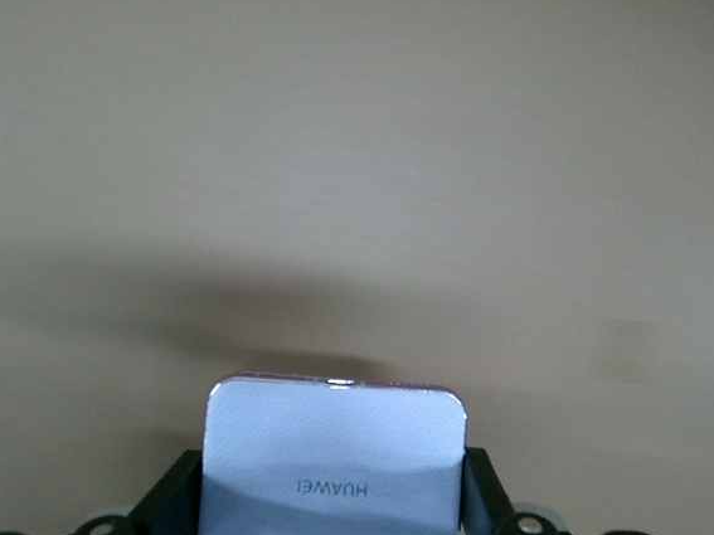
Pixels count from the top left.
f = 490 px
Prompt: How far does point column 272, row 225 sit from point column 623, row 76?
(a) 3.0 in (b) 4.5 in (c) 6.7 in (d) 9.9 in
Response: (c)

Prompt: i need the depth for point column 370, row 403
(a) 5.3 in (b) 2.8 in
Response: (a)

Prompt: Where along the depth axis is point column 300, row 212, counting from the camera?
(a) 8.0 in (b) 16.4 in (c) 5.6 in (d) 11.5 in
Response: (a)

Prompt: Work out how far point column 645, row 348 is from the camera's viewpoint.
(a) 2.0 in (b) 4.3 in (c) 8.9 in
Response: (c)

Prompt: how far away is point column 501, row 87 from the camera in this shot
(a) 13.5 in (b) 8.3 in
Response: (b)

